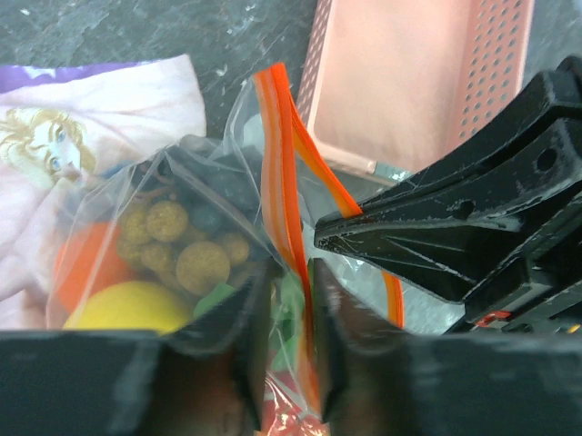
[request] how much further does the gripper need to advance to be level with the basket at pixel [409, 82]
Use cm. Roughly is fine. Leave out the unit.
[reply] 30
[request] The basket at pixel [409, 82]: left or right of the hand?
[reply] right
